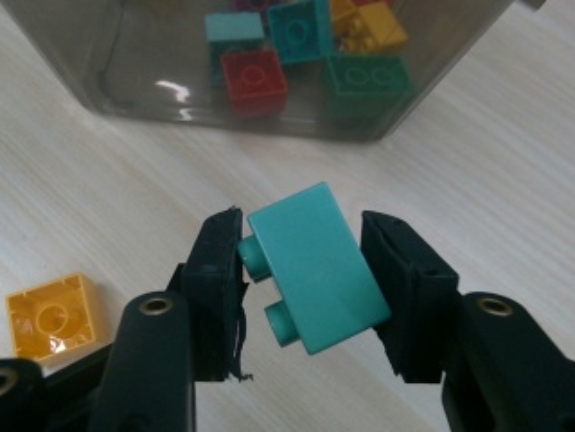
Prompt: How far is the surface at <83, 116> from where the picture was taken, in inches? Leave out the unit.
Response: 8.8

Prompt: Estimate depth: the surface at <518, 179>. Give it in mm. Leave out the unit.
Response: 249

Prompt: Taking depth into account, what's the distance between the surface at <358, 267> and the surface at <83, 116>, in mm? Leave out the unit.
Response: 207

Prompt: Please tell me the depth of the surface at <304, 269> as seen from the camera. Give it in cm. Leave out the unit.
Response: 8.3

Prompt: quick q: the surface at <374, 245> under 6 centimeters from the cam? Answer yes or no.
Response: No.

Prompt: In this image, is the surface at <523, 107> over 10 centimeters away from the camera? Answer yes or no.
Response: Yes.

